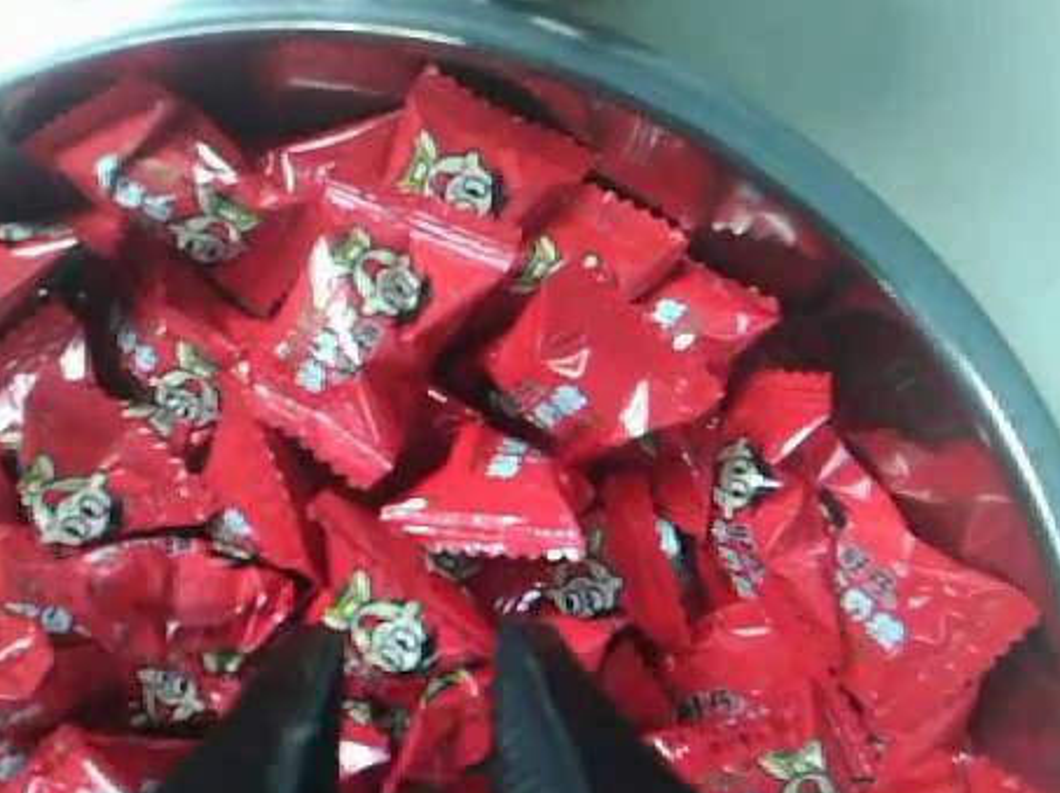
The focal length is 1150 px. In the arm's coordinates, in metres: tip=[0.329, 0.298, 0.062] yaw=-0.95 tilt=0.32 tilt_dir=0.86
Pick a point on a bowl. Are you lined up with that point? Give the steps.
Bowl: at (284, 54)
Spot straight below the gripper: (437, 619)
Error right in the picture: about -0.024 m
Error up in the picture: about 0.078 m
Picture right, in the arm's axes = (cos(yaw), sin(yaw)) = (cos(-0.95), sin(-0.95)) = (0.582, -0.813)
Picture up, in the arm's axes = (-sin(yaw), cos(yaw)) = (0.813, 0.582)
Move = error right * picture right + error up * picture up = -0.024 * (0.582, -0.813) + 0.078 * (0.813, 0.582) = (0.049, 0.065) m
New position = tip + move = (0.329, 0.298) + (0.049, 0.065) = (0.378, 0.363) m
Length of the move = sqrt(0.049^2 + 0.065^2) = 0.081 m
Lined up (within 0.02 m)? 0.081 >= 0.02, so no
